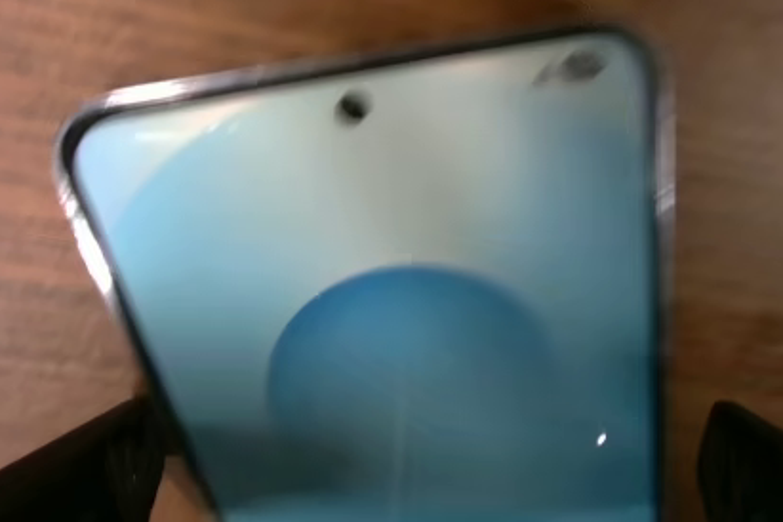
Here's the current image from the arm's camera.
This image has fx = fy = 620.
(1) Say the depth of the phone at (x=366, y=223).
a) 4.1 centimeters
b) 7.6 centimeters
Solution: b) 7.6 centimeters
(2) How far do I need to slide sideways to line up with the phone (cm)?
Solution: 0.8 centimeters left.
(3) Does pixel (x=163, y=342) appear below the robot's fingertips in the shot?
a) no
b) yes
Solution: a) no
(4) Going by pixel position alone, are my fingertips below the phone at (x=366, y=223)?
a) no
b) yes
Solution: b) yes
